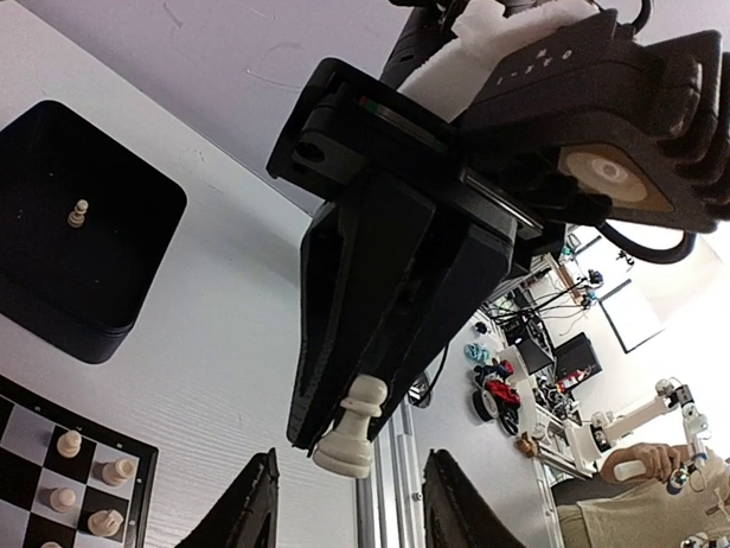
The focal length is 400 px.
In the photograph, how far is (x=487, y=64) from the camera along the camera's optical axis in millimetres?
80

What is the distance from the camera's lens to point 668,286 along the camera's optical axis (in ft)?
10.55

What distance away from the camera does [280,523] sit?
301 mm

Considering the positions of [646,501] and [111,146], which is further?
[646,501]

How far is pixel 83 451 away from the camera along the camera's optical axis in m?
0.20

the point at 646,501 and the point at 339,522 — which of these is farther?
the point at 646,501

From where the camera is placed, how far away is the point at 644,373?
10.780 feet

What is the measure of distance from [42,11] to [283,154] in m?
0.63

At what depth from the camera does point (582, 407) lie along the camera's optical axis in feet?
11.92

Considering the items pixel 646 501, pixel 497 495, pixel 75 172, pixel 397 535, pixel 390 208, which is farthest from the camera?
pixel 646 501

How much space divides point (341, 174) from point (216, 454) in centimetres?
28.5

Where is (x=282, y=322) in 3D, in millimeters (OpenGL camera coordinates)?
(-95, -56, -460)

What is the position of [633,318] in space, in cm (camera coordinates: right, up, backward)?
(269.3, -45.8, -342.4)

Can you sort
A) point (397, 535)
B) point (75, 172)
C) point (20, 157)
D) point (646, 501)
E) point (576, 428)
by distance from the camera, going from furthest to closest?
point (576, 428)
point (646, 501)
point (397, 535)
point (75, 172)
point (20, 157)

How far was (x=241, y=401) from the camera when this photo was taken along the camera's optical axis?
13.86 inches

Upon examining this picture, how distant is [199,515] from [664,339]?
14.019 ft

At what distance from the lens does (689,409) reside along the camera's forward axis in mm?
802

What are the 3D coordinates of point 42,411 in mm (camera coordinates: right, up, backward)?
(-211, -92, -196)

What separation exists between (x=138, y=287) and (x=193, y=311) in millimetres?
62

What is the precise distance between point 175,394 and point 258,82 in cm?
43.9

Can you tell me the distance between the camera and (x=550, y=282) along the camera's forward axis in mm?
3465

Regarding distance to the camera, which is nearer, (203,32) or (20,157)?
(20,157)

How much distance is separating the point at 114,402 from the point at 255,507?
25.5cm
